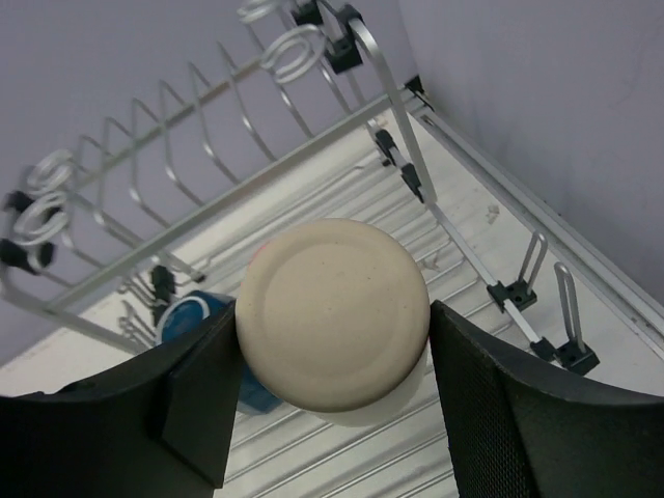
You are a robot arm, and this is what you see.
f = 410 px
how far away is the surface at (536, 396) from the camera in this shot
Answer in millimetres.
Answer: 72 mm
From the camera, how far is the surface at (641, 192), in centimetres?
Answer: 30 cm
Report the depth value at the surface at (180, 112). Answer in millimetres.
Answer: 374 mm
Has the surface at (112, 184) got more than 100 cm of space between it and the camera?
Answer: No
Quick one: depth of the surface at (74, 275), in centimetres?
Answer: 61 cm
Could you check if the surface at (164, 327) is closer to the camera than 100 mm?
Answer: No
